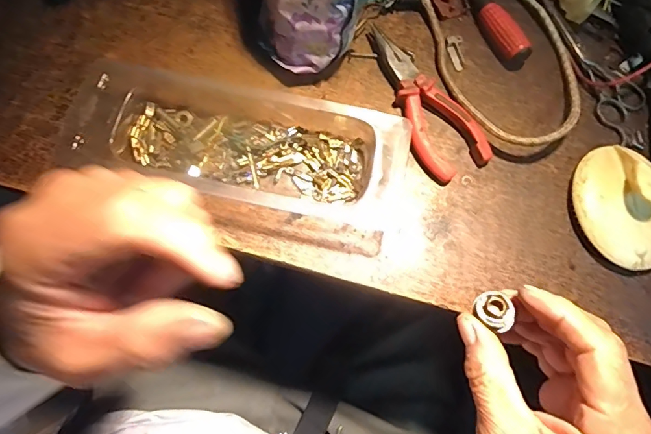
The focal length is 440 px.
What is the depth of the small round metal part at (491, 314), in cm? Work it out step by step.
Edges: (495, 290), (495, 333)
Real size across the line of sight ~ 2.4 cm
Size in pixels = 333 - 290 = 43 px
Distance from the camera = focal length * real size / size in pixels = 440 * 2.4 / 43 = 24.6 cm
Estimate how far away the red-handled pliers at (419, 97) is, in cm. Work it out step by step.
Edges: (368, 29), (492, 155)
Real size across the line of sight ~ 14.4 cm
Size in pixels = sqrt((492 - 368)**2 + (155 - 29)**2) = 177 px
Distance from the camera = focal length * real size / size in pixels = 440 * 14.4 / 177 = 35.8 cm
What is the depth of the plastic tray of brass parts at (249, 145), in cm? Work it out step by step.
Edges: (58, 134), (397, 195)
Real size across the line of sight ~ 25.9 cm
Size in pixels = sqrt((397 - 58)**2 + (195 - 134)**2) = 344 px
Distance from the camera = focal length * real size / size in pixels = 440 * 25.9 / 344 = 33.1 cm
